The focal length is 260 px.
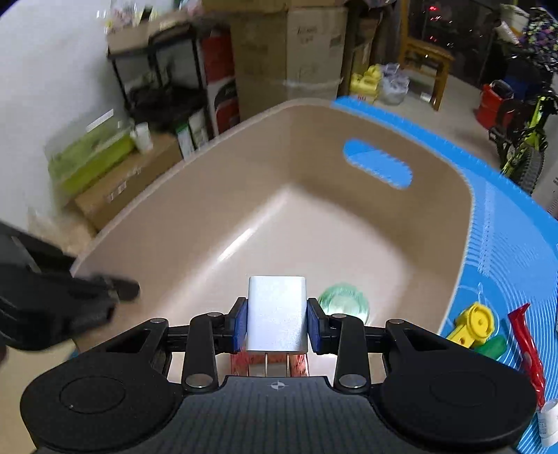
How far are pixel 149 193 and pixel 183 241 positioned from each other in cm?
6.6

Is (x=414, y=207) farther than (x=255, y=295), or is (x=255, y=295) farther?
(x=414, y=207)

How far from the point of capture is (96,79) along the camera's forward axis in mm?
671

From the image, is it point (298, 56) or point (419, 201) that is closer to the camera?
point (419, 201)

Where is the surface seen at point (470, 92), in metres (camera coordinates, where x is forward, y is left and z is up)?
(1.767, -1.948, 1.558)

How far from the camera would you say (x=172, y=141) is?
0.79m

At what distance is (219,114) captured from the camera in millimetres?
958

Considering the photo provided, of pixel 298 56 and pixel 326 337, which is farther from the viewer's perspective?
pixel 298 56

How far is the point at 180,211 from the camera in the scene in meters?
0.20

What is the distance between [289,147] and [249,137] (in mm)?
66

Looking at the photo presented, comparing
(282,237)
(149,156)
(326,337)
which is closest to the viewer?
(326,337)

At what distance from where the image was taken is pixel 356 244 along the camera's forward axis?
0.29 m

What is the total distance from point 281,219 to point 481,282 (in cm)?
27.4

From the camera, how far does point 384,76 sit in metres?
1.30

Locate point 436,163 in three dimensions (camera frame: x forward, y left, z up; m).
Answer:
(0.204, -0.148, 0.076)

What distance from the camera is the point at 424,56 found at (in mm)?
1250

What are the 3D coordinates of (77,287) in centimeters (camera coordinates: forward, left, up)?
(11.3, 11.4, -2.4)

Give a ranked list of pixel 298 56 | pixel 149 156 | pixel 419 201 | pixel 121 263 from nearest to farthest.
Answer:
pixel 121 263, pixel 419 201, pixel 298 56, pixel 149 156

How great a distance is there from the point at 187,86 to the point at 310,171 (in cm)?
85.8

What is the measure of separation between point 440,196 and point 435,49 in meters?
1.79

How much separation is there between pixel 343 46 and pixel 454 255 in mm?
1074

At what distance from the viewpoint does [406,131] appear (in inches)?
16.81

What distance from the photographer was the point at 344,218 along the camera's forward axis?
1.010ft
